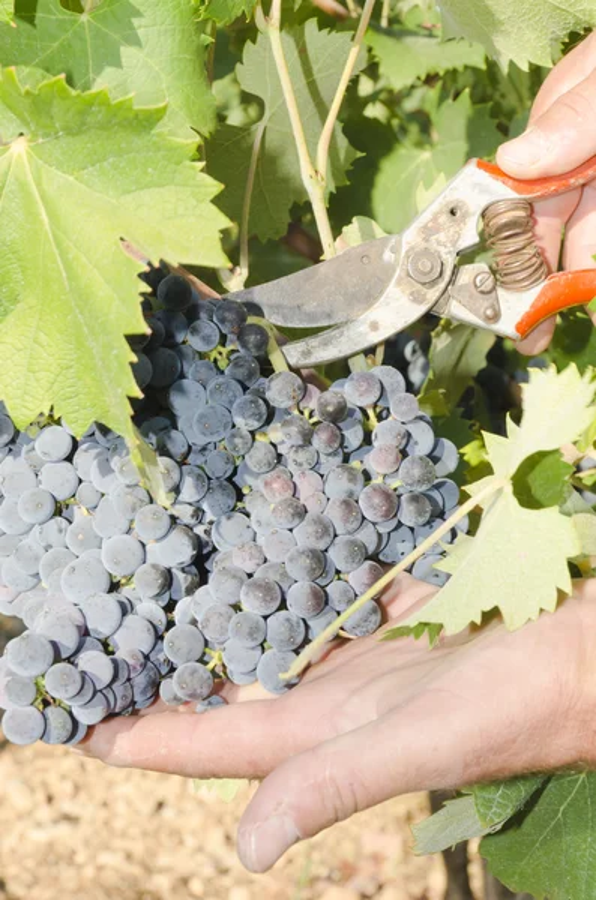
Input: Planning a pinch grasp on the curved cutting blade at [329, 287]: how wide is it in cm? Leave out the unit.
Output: 1.9
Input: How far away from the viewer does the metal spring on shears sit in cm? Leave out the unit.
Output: 47.6
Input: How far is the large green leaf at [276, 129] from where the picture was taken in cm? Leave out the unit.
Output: 54.1
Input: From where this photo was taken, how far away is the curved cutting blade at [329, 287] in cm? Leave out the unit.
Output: 47.3
